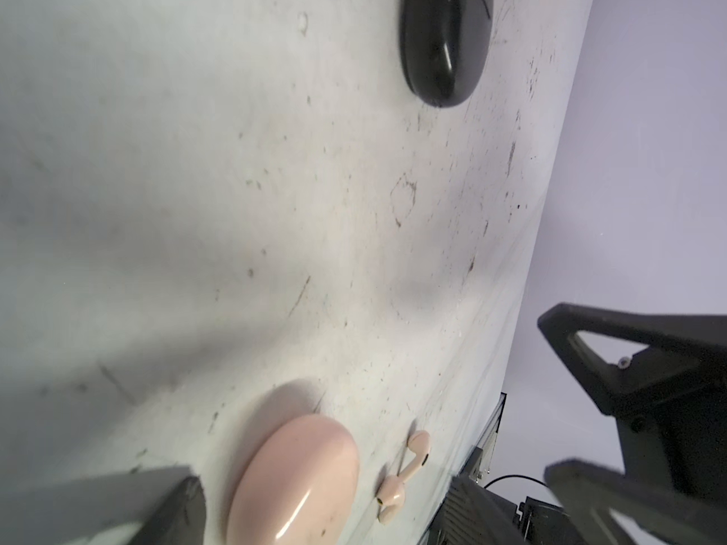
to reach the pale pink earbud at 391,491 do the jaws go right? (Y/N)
Y
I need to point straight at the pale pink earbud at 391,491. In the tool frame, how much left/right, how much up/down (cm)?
3.5 cm to the right; 10.1 cm down
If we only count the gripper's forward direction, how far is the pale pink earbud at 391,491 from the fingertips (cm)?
7.7 cm
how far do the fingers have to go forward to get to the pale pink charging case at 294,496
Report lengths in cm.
0.8 cm
